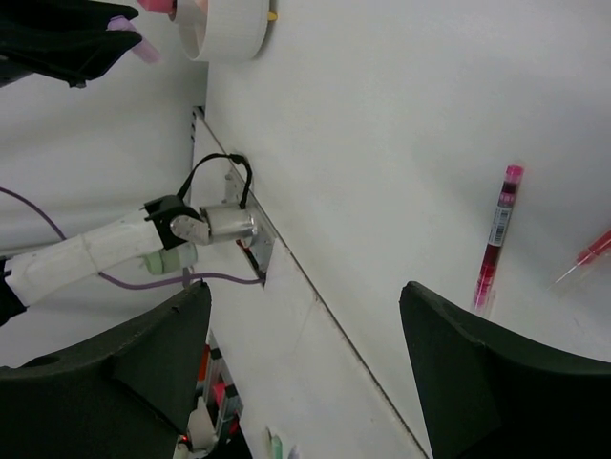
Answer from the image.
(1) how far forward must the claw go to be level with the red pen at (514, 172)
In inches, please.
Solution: about 4.7 inches
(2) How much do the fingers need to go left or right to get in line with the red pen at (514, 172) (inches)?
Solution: 5.7 inches to the right
